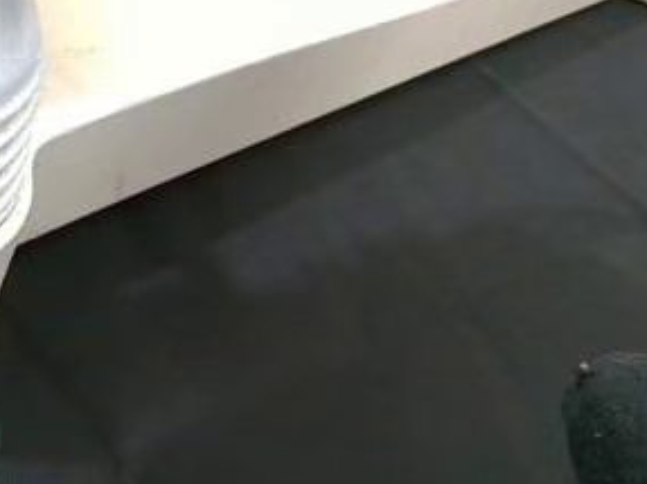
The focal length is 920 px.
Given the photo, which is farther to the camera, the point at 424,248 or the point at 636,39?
the point at 636,39

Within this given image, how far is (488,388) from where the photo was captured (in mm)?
296

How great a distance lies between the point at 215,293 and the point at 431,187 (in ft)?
0.356

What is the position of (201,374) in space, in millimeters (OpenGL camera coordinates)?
(-34, -38, -254)

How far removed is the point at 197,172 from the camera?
0.992 ft

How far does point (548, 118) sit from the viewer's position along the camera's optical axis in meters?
0.408

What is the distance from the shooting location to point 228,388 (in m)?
0.255

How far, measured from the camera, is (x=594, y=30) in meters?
0.474

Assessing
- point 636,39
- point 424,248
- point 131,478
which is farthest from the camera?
point 636,39

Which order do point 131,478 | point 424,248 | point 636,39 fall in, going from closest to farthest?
point 131,478 < point 424,248 < point 636,39

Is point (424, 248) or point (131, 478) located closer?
point (131, 478)

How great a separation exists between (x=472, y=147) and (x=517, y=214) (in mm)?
34

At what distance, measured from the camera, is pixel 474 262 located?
0.331 meters

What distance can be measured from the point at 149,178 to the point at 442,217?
11.6 centimetres

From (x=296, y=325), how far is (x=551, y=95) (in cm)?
19.7

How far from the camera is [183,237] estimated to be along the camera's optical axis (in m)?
0.283

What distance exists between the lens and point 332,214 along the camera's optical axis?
0.317 metres

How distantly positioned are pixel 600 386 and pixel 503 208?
0.259 meters

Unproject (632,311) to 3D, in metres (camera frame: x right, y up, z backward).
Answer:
(0.112, -0.026, -0.349)

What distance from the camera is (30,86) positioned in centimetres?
15.4

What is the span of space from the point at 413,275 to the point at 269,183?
0.058 meters

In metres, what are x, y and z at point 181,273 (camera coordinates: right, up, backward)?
(-0.043, -0.010, -0.274)

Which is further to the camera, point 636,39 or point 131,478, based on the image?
point 636,39
